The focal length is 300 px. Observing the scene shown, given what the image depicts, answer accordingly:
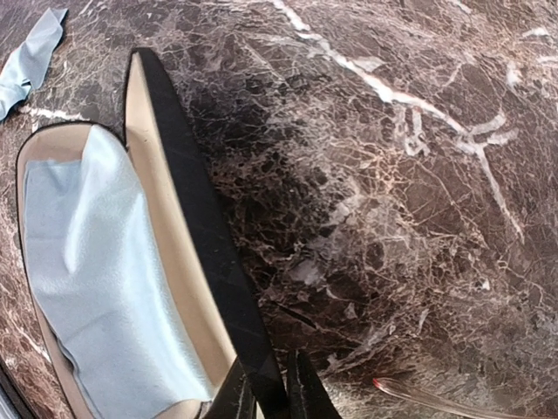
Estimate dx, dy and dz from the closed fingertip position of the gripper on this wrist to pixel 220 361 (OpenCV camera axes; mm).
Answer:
(-20, 6, 10)

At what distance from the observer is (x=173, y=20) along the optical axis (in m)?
0.148

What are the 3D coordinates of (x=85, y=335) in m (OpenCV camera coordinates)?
(-0.082, 0.055, 0.106)

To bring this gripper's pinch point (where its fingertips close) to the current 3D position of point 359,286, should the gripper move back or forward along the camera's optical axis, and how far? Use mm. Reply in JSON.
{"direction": "forward", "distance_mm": 20}

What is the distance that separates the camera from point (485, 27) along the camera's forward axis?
105mm

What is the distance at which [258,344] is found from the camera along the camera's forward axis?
7.3 cm

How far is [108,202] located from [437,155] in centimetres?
14.3

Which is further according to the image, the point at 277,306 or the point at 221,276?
the point at 277,306

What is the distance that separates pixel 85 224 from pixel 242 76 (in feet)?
0.327

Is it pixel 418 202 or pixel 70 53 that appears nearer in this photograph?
pixel 418 202

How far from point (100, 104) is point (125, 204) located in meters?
0.081

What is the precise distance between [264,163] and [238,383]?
0.289 ft

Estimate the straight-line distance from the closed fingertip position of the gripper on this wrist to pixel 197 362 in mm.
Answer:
35

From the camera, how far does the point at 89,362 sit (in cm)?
10.2

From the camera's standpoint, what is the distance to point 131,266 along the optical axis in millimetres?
119

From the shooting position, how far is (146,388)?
0.107m

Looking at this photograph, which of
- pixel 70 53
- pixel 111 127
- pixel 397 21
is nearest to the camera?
pixel 397 21

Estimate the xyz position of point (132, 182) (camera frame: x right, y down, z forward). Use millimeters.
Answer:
(-63, -13, 127)

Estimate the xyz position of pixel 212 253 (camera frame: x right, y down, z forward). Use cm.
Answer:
(-1.5, 1.1, 7.7)

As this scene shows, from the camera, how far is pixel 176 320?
4.37 inches

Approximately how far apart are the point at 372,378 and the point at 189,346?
7.8 centimetres

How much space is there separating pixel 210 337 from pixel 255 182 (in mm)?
66

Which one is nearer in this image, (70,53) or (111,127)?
(111,127)

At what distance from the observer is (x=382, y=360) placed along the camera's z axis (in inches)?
4.28

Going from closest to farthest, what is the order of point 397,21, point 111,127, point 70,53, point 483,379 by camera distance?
point 483,379, point 397,21, point 111,127, point 70,53

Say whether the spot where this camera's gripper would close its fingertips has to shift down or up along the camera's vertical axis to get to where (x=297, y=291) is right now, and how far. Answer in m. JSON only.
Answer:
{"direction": "up", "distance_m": 0.018}

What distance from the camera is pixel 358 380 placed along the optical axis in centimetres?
11.0
